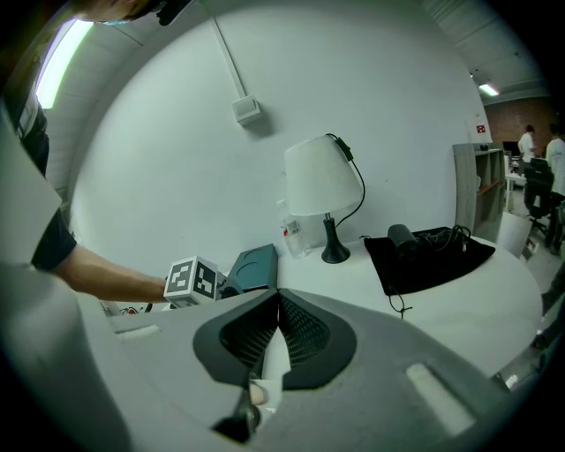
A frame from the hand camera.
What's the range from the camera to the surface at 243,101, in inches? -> about 13.8in
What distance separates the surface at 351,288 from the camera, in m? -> about 0.293m
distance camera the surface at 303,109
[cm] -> about 38.5cm
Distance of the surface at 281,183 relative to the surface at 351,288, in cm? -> about 39.9cm
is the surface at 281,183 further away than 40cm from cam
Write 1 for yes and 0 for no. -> 1
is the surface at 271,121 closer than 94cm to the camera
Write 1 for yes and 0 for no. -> 1
